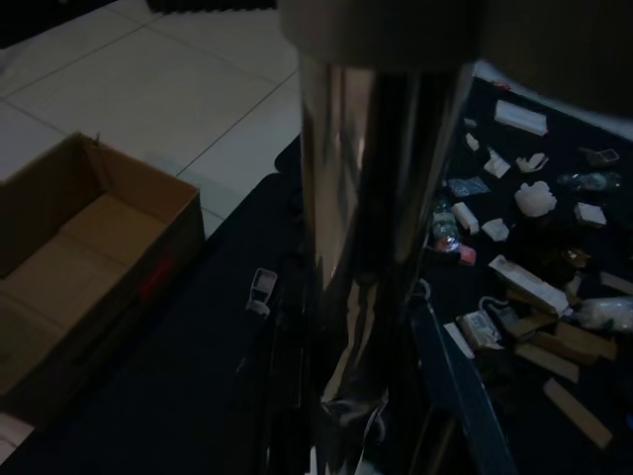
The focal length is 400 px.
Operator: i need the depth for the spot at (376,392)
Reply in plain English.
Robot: The distance between the lens and the spot at (376,392) is 8.4 centimeters.
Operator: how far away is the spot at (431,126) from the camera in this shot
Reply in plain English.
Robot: The depth of the spot at (431,126) is 6.4 centimeters.
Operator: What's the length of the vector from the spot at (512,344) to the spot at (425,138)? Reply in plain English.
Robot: Measured in 3D, the distance from the spot at (512,344) to the spot at (425,138) is 90.5 centimeters.
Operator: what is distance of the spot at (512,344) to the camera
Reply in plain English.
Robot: The spot at (512,344) sits 85.0 centimeters from the camera.
